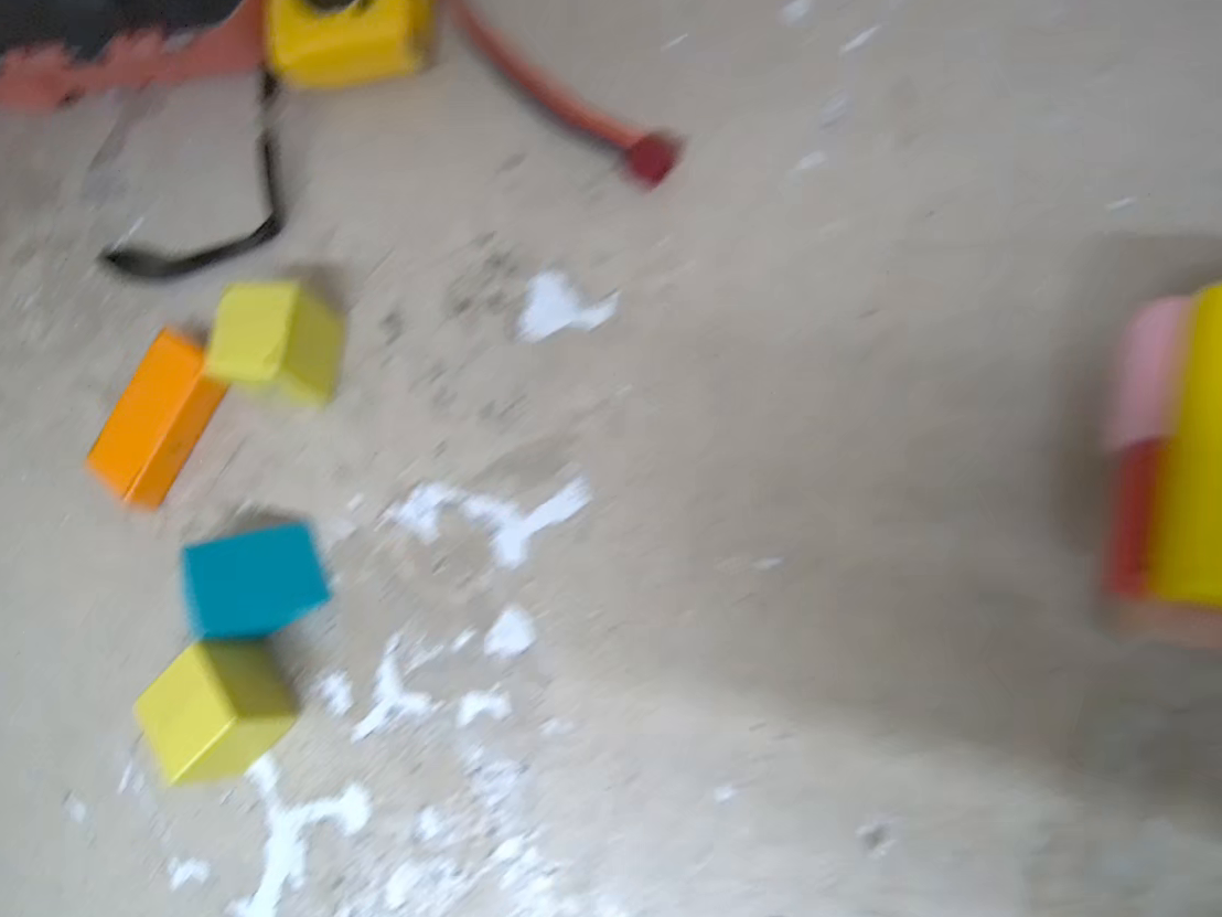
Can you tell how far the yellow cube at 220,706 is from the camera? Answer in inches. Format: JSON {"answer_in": 8.7}
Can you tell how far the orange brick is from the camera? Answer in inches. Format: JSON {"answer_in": 10.5}
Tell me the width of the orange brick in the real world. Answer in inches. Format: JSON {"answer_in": 1.3}
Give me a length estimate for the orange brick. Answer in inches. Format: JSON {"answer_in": 2.3}
